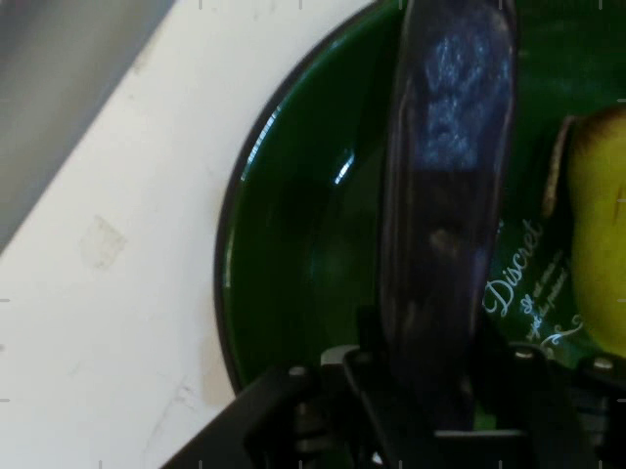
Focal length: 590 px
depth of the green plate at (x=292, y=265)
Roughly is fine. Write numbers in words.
two hundred thirty-four millimetres
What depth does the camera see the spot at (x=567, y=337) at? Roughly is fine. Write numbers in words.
two hundred twenty-three millimetres
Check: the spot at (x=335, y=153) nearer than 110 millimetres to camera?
no
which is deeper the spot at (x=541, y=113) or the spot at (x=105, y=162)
the spot at (x=105, y=162)
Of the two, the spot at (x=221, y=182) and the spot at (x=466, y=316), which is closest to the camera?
the spot at (x=466, y=316)
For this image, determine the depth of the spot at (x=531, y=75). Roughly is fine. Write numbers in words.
two hundred thirty millimetres
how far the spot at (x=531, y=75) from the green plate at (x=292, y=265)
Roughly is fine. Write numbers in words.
one hundred eighteen millimetres
